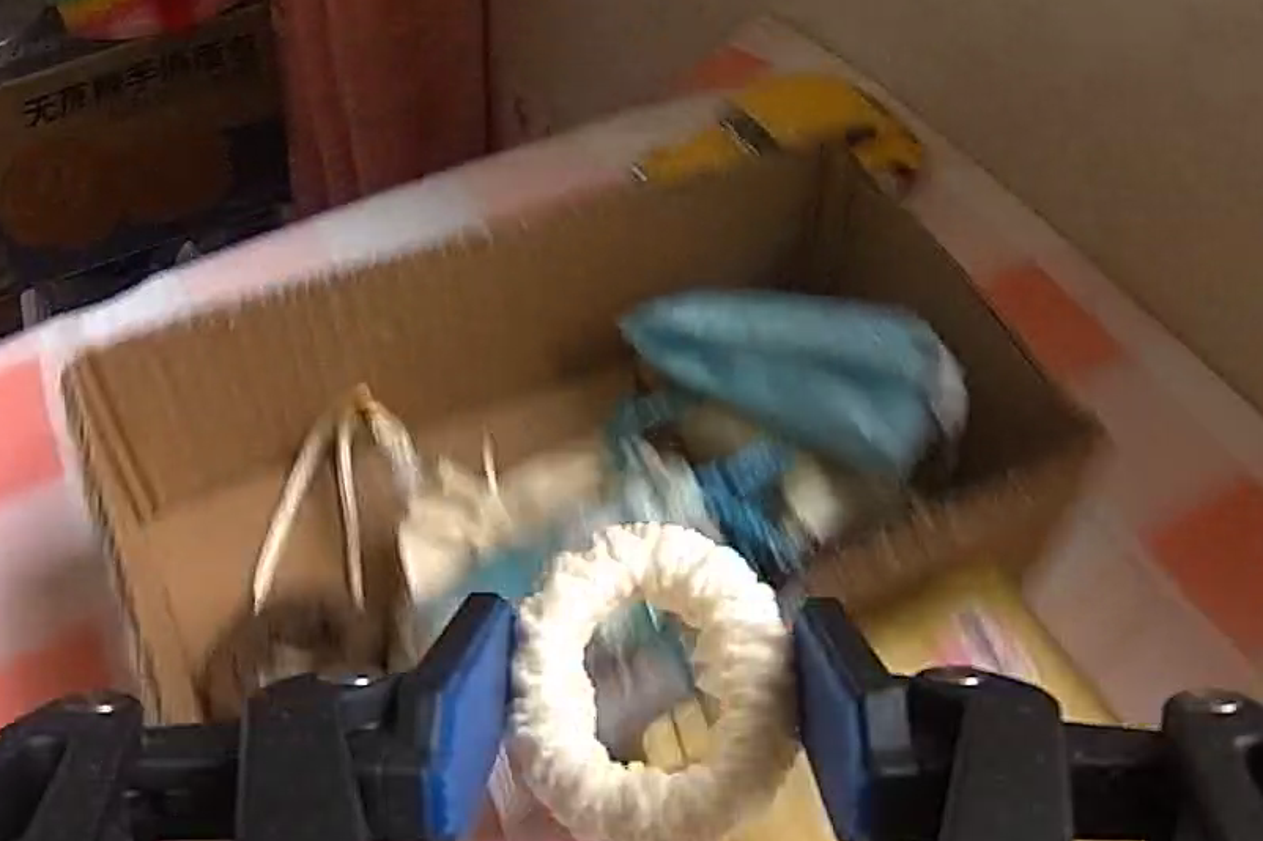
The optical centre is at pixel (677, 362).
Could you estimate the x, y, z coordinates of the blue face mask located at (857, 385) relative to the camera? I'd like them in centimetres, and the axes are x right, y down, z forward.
[5.1, 1.0, 29.7]
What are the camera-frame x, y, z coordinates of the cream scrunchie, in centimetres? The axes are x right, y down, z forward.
[-0.1, 5.4, 13.0]
